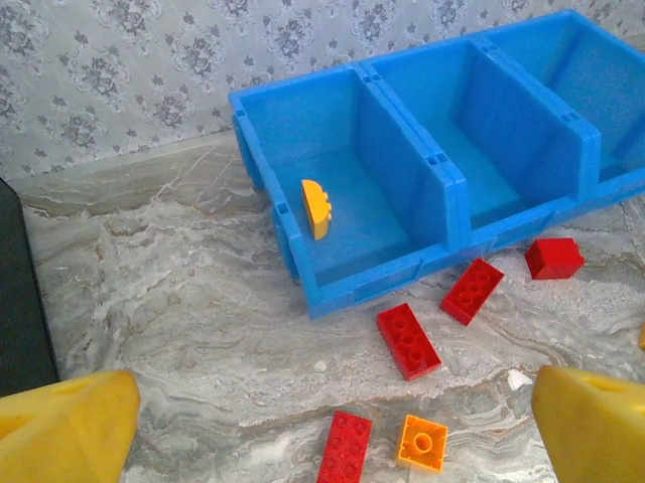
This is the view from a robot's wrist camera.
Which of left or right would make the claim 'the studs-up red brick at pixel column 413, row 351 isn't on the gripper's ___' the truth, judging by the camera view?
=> left
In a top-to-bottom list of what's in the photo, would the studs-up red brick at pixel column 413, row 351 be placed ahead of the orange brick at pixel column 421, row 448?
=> yes
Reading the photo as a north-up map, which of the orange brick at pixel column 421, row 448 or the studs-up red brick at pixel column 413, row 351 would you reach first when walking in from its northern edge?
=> the studs-up red brick
